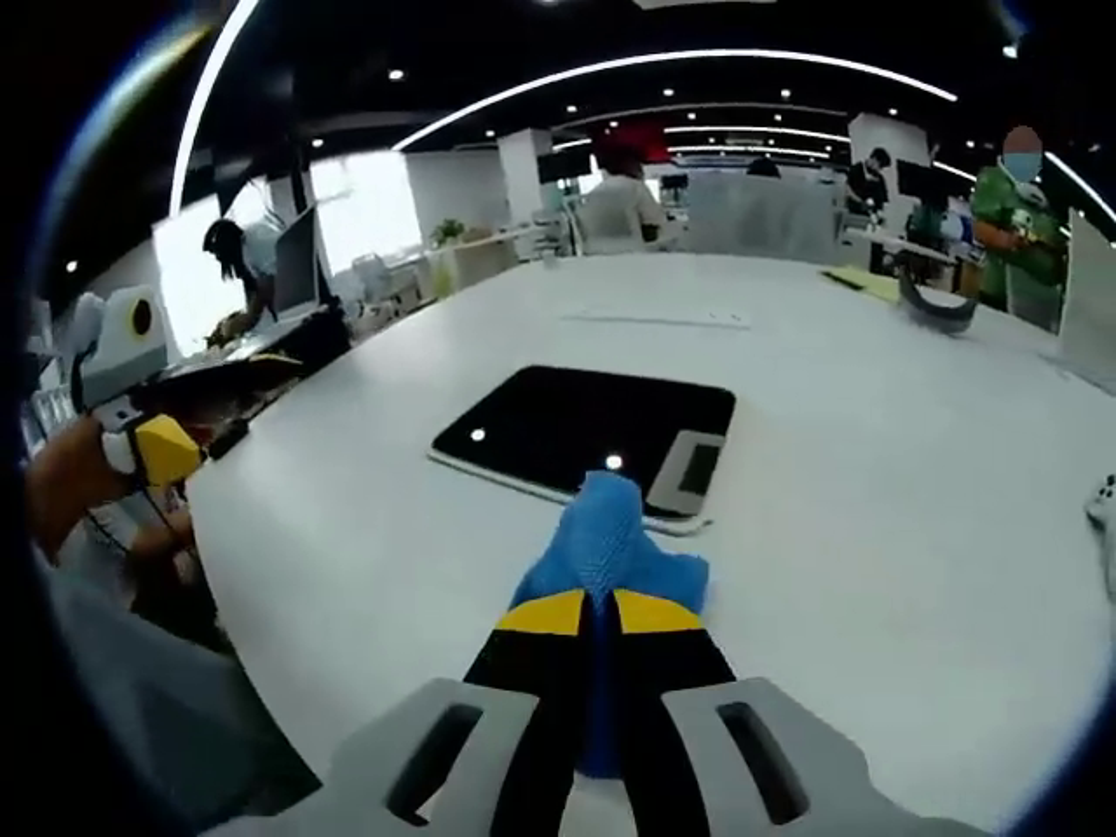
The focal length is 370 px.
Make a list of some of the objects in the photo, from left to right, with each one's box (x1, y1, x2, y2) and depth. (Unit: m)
1. black computer monitor: [274, 208, 321, 317]; 0.649 m
2. green potted plant: [432, 218, 466, 248]; 3.553 m
3. black computer monitor: [537, 148, 591, 183]; 3.072 m
4. yellow notepad: [821, 267, 900, 303]; 0.584 m

